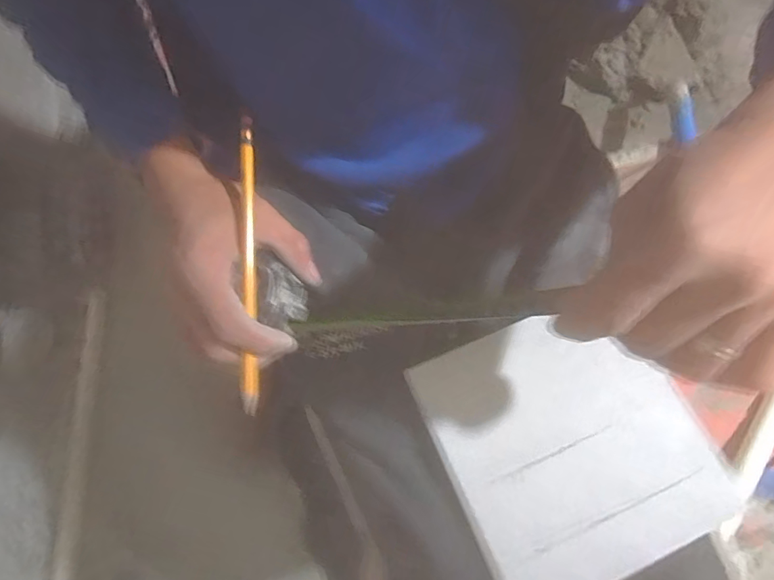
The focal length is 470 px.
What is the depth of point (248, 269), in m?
0.293
